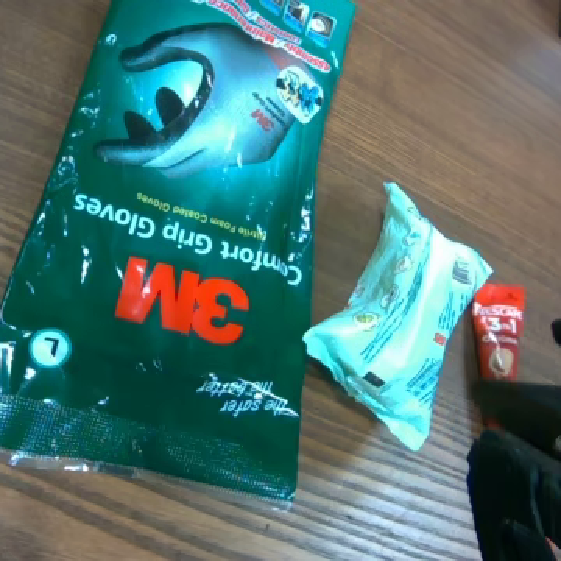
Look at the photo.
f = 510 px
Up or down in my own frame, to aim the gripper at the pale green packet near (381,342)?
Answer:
down
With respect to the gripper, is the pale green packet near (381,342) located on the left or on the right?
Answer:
right
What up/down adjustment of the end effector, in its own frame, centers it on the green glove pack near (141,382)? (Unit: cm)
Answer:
down 5.9
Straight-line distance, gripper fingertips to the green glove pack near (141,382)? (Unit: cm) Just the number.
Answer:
11.9
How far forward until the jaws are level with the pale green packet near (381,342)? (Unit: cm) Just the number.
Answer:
13.5
